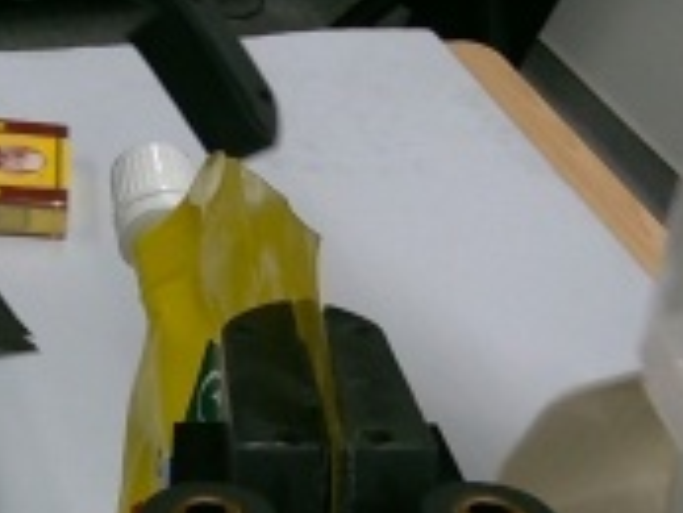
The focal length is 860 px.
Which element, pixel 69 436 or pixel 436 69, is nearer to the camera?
pixel 69 436

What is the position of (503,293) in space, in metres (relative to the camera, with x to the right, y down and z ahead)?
(0.083, 0.021, 0.469)

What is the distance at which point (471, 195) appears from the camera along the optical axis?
0.522 m

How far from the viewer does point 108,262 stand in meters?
0.403

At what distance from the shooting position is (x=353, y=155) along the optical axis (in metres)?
0.517

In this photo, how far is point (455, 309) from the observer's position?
0.449 metres

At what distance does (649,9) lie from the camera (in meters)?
1.646

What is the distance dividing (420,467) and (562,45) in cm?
183.7

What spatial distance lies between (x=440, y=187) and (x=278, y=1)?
135.7 cm

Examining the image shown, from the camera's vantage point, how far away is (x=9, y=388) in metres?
0.339

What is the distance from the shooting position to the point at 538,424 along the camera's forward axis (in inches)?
12.04

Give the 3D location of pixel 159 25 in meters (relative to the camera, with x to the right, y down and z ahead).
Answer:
(-0.042, -0.053, 0.198)

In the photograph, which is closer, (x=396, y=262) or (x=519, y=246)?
(x=396, y=262)

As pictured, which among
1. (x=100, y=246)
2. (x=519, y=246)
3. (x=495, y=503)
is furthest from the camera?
(x=519, y=246)

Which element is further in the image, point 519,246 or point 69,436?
point 519,246

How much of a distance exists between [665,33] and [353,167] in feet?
4.229

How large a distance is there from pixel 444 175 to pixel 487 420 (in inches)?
6.84

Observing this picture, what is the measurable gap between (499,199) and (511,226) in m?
0.023

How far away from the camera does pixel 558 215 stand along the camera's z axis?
53.1cm

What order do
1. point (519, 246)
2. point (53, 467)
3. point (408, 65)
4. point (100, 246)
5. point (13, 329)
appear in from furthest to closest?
point (408, 65), point (519, 246), point (100, 246), point (53, 467), point (13, 329)

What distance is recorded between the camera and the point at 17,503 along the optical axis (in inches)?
12.04

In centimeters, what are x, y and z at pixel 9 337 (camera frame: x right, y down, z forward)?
(-6.2, 1.5, 15.3)

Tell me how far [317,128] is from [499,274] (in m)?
0.140
